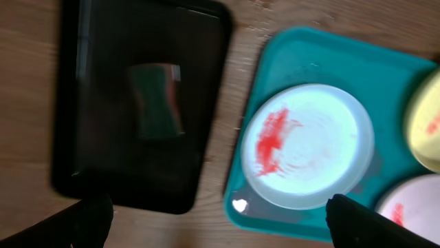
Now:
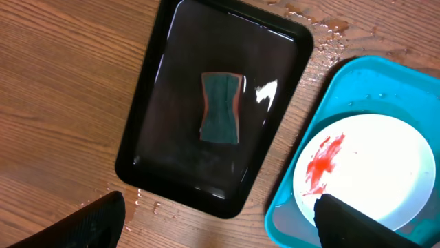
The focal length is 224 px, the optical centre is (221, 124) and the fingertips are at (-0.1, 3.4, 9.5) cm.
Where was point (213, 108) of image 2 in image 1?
[146, 104]
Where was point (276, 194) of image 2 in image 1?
[229, 180]
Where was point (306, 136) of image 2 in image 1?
[249, 117]
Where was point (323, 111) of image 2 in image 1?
[262, 89]
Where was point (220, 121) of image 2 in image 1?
[156, 116]
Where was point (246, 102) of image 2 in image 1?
[182, 91]
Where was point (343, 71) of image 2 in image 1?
[273, 46]
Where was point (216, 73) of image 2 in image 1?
[143, 65]
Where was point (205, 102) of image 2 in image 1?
[137, 98]
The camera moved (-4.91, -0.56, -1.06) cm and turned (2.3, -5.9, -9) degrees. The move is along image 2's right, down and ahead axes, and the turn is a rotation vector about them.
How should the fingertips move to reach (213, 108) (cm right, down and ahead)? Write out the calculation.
Same point in image 1: (146, 104)
Lens distortion: small
Without the rotation = (146, 104) rotated by (-2.3, 5.9, 9) degrees = (174, 104)
Shift in x = 174 - 213 = -39 px
Pixels from centre = 174 - 221 = -47 px
Depth = (focal length * move right - pixels from centre * move ahead) / shift = (224 * (-4.91) - (-47) * (-1.06)) / (-39) = (-1099.84 - 49.82) / (-39) = -1149.66 / (-39) = 29.5 cm
Right of the camera = (x - centre x) * depth / focal length = (213 - 221) * 29.5 / 224 = -1.1 cm
Down from the camera = (y - centre y) * depth / focal length = (108 - 124) * 29.5 / 224 = -2.1 cm
From the fingertips = (right, down, depth) - fingertips = (-1.1, -2.1, 29.5) - (-0.1, 3.4, 9.5) = (-1.0, -5.5, 20.0) cm
Between the fingers? no
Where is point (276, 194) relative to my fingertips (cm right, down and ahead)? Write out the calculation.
Same point in image 1: (229, 180)
Lens distortion: small
Without the rotation = (229, 180) rotated by (-2.3, 5.9, 9) degrees = (243, 192)
Shift in x = 243 - 276 = -33 px
Pixels from centre = 243 - 221 = 22 px
Depth = (focal length * move right - pixels from centre * move ahead) / shift = (224 * (-4.91) - 22 * (-1.06)) / (-33) = (-1099.84 - (-23.32)) / (-33) = -1076.52 / (-33) = 32.6 cm
Right of the camera = (x - centre x) * depth / focal length = (276 - 221) * 32.6 / 224 = 8.0 cm
Down from the camera = (y - centre y) * depth / focal length = (194 - 124) * 32.6 / 224 = 10.2 cm
From the fingertips = (right, down, depth) - fingertips = (8.0, 10.2, 32.6) - (-0.1, 3.4, 9.5) = (8.1, 6.8, 23.1) cm
Between the fingers? no
